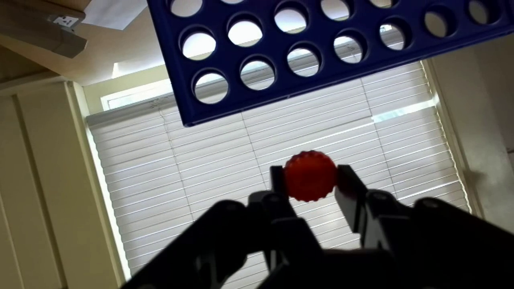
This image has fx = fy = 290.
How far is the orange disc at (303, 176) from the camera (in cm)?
15.7
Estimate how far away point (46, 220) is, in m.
0.684
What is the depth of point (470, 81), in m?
0.764
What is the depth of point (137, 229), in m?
0.712
